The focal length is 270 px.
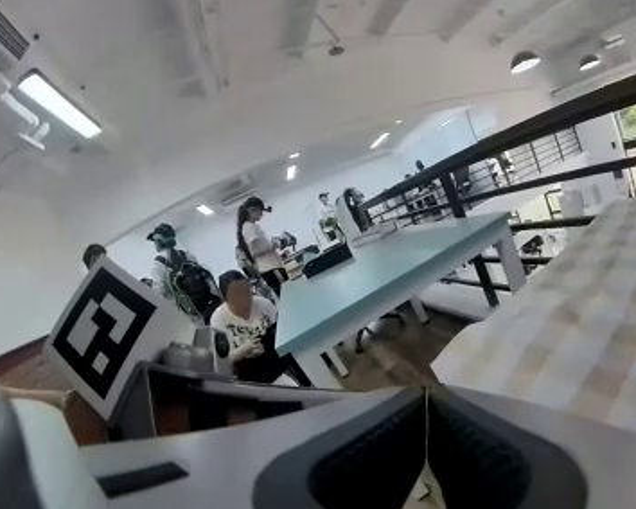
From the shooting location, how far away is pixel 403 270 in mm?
704

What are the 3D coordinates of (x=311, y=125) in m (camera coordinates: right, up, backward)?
(-0.174, 1.873, -3.928)

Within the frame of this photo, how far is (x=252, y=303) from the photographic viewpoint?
1805 mm

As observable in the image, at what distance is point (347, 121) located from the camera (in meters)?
3.972

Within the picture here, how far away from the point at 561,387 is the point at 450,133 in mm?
5982

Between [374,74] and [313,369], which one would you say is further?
[374,74]

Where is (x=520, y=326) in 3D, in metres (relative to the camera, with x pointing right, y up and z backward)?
(0.222, -0.086, -0.244)

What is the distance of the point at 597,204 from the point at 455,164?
655.0 centimetres

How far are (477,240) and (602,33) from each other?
678.7 centimetres

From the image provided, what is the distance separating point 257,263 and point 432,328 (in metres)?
1.649

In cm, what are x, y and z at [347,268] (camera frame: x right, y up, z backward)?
(11.9, -5.9, -113.8)

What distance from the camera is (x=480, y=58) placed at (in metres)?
4.016

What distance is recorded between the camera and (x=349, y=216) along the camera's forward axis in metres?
2.077

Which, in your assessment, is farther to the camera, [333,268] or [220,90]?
[220,90]

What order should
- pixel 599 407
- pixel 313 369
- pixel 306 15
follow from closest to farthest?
pixel 599 407, pixel 313 369, pixel 306 15

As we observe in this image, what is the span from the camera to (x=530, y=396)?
0.162m

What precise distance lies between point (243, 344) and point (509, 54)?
679.6 cm

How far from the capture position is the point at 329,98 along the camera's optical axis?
391.5 centimetres

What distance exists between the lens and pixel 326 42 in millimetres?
3497

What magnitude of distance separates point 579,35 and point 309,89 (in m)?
5.547

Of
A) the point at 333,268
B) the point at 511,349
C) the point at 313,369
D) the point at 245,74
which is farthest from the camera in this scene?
the point at 245,74

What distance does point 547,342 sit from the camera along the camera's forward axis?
195 millimetres

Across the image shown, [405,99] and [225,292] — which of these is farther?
[405,99]
